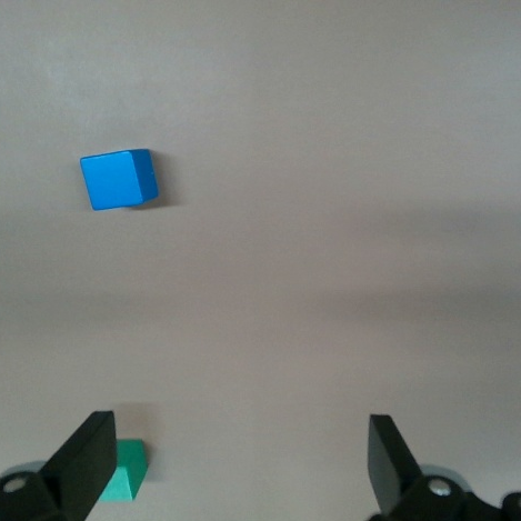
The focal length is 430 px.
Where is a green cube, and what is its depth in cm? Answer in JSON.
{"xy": [122, 488], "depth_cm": 49.5}
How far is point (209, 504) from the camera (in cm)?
56.2
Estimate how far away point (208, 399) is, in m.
0.51
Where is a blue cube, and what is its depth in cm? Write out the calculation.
Pixel: (120, 178)
Endpoints: (86, 185), (154, 173)
Apparent span = sqrt((154 - 86)^2 + (185 - 173)^2) = 69 px
Actual span: about 6.3 cm
Distance from the camera = focal length * actual span / apparent span = 430 * 6.3 / 69 = 39.3 cm
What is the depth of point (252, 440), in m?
0.53
